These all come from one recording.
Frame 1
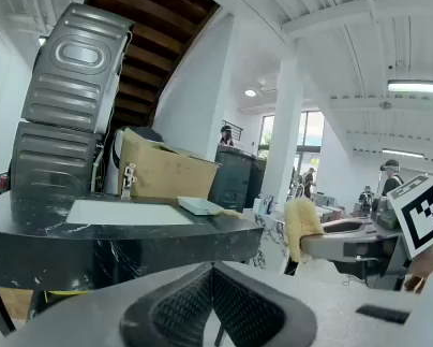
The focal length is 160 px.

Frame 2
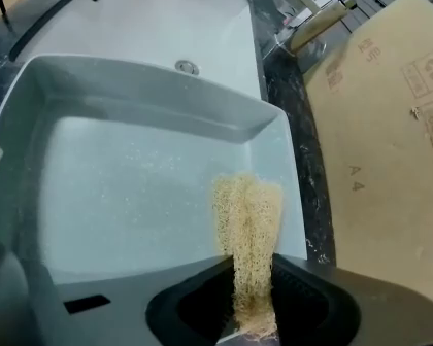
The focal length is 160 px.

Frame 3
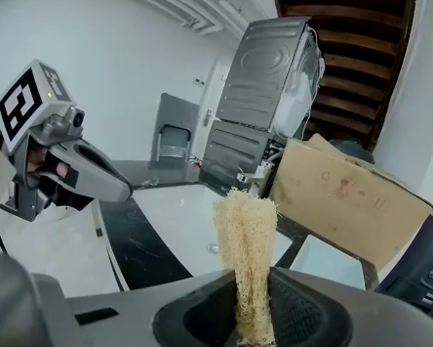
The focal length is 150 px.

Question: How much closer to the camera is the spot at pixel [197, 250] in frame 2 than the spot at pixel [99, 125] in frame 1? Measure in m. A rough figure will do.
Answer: 0.8

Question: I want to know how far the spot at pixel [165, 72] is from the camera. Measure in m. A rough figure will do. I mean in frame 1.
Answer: 2.0

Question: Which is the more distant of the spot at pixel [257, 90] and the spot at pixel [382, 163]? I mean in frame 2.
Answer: spot at pixel [257, 90]

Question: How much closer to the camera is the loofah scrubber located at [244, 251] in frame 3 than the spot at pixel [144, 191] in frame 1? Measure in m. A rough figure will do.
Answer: 0.8

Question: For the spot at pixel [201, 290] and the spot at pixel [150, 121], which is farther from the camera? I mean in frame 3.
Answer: spot at pixel [150, 121]

